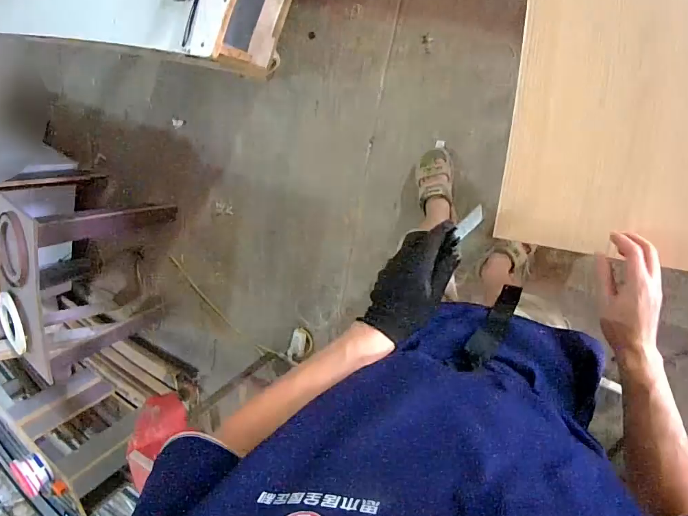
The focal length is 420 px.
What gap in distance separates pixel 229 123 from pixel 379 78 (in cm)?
63.1

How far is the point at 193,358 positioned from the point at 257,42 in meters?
1.348

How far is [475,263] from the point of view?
130.5 centimetres

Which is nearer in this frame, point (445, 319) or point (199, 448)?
point (199, 448)

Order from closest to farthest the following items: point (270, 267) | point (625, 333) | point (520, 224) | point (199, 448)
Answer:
point (199, 448) < point (625, 333) < point (520, 224) < point (270, 267)

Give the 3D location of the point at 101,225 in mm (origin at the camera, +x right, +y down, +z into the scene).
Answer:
(-1215, -126, 1848)

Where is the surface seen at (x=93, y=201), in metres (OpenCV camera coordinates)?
(-1.267, -0.243, 1.839)

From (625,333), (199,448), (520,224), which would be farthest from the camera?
(520,224)

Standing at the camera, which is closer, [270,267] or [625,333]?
[625,333]

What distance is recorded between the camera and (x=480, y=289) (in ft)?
4.163

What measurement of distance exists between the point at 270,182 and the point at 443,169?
2.090 ft

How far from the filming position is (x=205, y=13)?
60.0cm

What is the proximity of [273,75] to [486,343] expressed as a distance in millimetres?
1284

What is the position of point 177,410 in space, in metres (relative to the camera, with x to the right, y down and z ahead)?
(-0.523, 0.474, 1.178)

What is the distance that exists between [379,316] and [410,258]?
0.268 ft

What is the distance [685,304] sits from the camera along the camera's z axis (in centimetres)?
110.5

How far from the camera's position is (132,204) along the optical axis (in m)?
1.775

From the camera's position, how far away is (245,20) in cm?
66.2

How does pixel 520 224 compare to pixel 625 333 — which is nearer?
pixel 625 333

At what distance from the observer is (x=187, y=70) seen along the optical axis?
156.6 centimetres

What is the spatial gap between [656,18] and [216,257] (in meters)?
1.653

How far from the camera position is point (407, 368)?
41.0cm

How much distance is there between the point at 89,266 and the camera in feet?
6.278
